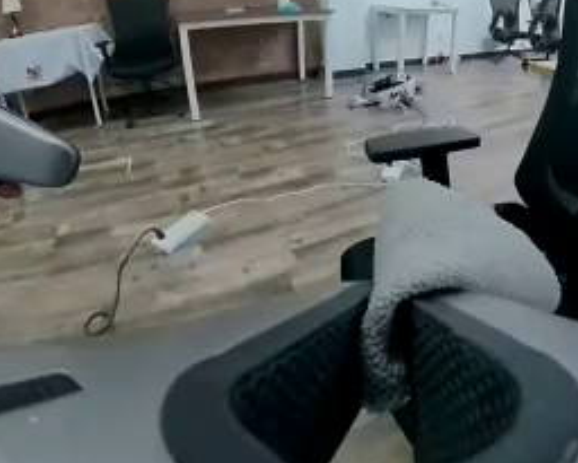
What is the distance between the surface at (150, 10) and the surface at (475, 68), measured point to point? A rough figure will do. 350 cm
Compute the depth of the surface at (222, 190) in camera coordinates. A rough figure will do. 173 cm
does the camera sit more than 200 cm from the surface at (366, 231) nope
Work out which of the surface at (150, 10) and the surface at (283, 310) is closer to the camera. the surface at (283, 310)
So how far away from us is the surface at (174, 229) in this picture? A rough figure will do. 149 cm
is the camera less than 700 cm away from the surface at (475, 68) yep
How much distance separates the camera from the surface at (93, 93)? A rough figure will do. 244 cm
